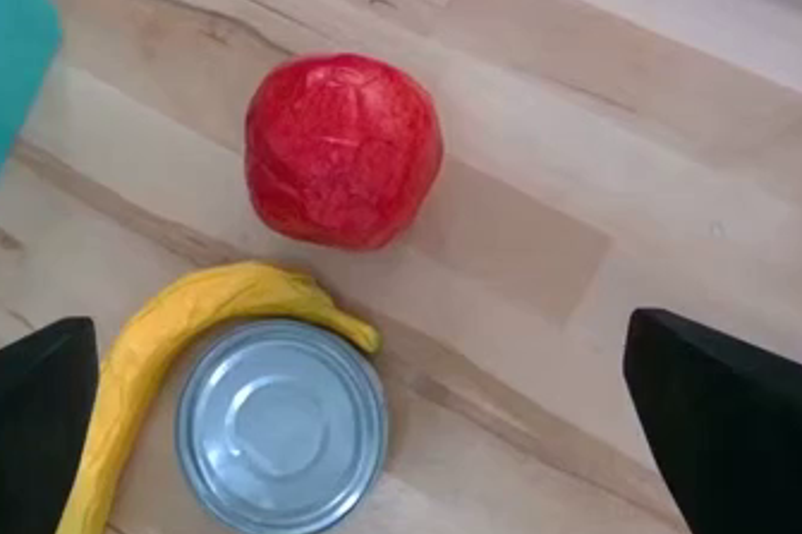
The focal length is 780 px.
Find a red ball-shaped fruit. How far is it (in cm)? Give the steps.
Location: (341, 149)
Edges: (245, 152), (441, 152)
Apparent span = 441 - 245 = 196 px
Actual span ≈ 7.3 cm
Depth = focal length · actual span / apparent span = 780 · 7.3 / 196 = 29.1 cm
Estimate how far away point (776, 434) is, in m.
0.079
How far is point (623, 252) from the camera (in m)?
0.319
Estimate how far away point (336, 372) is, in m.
0.308
